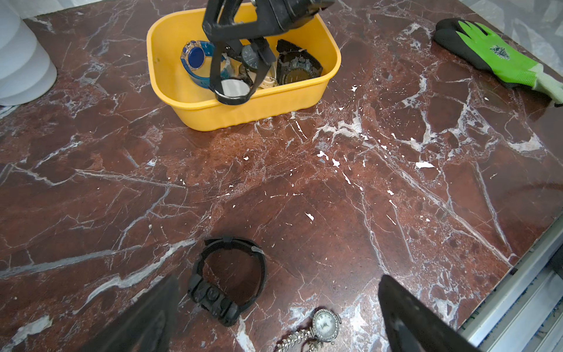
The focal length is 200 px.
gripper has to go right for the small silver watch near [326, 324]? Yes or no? Yes.
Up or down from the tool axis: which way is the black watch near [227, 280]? Down.
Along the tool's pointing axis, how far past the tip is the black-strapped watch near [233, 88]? 17.5 centimeters.
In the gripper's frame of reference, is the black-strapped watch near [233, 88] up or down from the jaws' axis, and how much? Up: 6.9 centimeters.
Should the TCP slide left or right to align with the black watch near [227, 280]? Left.
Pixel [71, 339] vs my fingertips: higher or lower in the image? Lower.
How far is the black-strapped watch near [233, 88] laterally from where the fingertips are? Left: 5.2 centimeters.
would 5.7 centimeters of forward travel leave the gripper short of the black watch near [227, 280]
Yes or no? Yes.
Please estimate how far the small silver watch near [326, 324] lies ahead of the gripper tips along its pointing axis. 5.2 centimeters.
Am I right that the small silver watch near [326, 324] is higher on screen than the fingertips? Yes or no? No.
